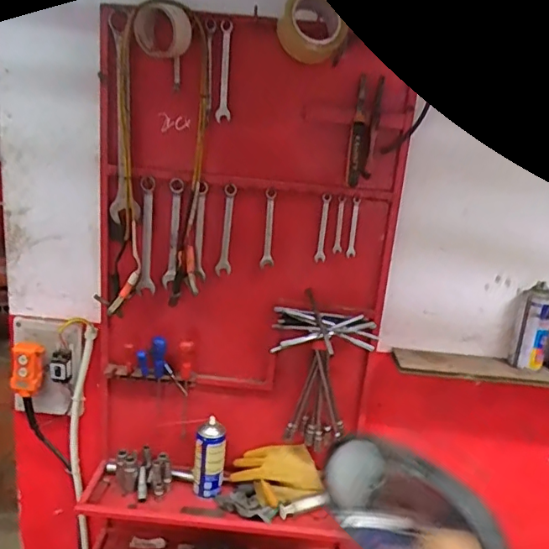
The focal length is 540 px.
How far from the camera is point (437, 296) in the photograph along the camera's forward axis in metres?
1.108

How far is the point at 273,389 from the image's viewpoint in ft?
3.859

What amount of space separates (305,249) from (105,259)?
15.82 inches

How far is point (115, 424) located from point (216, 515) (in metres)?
0.296

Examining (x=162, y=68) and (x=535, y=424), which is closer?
(x=162, y=68)

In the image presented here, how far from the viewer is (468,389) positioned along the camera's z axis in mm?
1146

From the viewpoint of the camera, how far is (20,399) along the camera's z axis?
1.154 meters

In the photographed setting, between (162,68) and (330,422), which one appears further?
(330,422)

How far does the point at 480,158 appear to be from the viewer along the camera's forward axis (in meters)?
1.052

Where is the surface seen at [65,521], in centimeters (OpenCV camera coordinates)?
(-50.4, 59.5, 130.4)

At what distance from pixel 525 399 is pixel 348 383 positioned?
1.246 feet

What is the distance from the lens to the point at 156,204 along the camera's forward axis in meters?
1.044

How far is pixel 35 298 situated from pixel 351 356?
65.6cm

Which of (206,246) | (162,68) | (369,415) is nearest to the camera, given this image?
(162,68)

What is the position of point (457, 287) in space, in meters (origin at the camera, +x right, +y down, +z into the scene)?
(0.373, 0.026, 1.103)

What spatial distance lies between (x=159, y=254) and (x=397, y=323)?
1.660 ft

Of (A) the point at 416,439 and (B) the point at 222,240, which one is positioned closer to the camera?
(B) the point at 222,240

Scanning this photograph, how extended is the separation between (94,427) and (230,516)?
359 mm

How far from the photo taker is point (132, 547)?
4.141 feet

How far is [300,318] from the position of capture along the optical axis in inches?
41.60

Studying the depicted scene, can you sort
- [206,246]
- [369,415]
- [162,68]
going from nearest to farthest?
[162,68] → [206,246] → [369,415]

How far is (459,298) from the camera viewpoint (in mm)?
1108

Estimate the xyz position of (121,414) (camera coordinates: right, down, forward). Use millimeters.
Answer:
(-338, 308, 1195)
